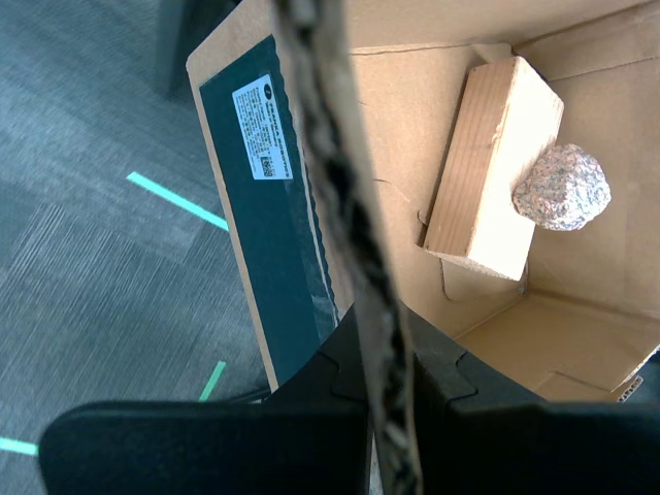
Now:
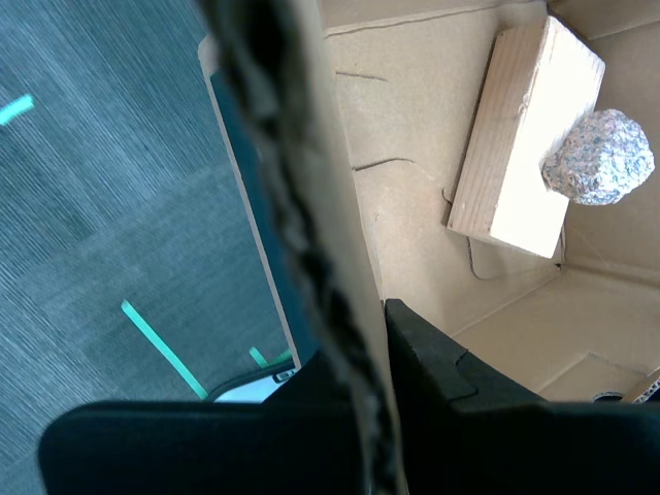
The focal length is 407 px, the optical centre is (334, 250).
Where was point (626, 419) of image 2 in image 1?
on the gripper
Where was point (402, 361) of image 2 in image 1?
on the gripper
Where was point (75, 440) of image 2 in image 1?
on the gripper
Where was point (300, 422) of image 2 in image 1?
on the gripper
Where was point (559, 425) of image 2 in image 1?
on the gripper
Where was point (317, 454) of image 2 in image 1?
on the gripper
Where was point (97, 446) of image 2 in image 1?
on the gripper
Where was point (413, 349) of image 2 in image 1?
on the gripper
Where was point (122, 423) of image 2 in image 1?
on the gripper
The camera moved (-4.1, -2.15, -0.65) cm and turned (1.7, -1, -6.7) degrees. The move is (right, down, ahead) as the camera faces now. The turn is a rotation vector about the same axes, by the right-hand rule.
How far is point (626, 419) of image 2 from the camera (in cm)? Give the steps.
Match in image 1: it moves with the camera, so can't triangulate
Depth ≈ 3.4 cm
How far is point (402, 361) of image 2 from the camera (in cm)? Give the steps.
Match in image 1: it moves with the camera, so can't triangulate
Depth ≈ 8.0 cm
